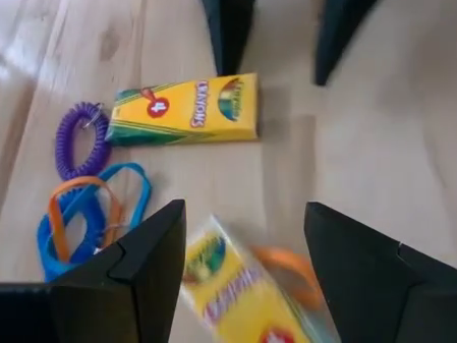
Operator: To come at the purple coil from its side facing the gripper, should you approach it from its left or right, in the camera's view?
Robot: right
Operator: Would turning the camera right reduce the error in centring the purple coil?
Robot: no
